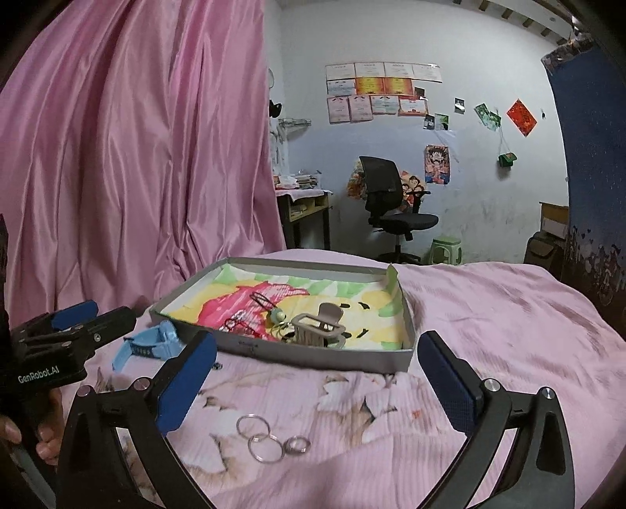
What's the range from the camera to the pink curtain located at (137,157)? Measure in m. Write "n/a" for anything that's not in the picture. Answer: 0.5m
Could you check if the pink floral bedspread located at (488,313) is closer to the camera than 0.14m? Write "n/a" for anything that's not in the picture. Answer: no
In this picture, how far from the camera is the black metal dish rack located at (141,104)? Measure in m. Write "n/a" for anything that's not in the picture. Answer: n/a
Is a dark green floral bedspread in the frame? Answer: no
